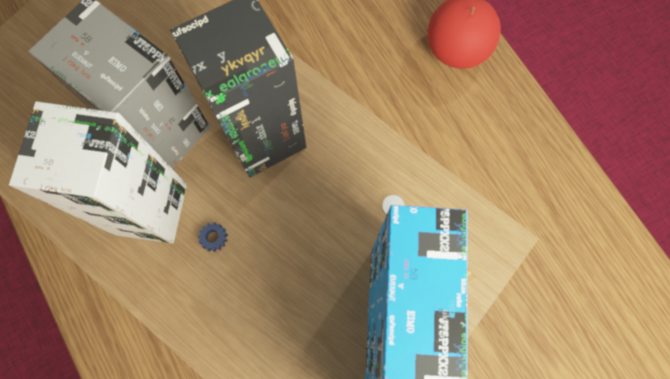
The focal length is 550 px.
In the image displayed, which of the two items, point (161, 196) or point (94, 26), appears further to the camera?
point (161, 196)

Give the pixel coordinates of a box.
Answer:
(98, 172)

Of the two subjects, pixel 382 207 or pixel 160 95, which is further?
pixel 382 207

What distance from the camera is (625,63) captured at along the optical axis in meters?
1.490

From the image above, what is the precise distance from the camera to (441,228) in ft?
1.274

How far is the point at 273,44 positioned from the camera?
0.436 meters

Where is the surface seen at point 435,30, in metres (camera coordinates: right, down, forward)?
(0.114, -0.179, 0.613)

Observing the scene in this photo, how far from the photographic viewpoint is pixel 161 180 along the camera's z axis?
54.2 cm

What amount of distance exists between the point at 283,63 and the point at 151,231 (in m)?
0.225

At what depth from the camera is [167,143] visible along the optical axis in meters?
0.580

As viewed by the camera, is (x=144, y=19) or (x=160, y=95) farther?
(x=144, y=19)

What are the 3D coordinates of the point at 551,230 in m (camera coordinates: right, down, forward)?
(0.243, 0.046, 0.611)

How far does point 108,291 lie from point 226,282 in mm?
125

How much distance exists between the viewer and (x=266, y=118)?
0.506 m

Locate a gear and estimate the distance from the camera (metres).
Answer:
(209, 230), 0.600 metres

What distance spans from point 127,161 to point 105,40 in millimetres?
114

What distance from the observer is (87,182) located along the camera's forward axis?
0.411 m

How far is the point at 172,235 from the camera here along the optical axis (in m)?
0.599

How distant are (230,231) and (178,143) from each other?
11.1cm
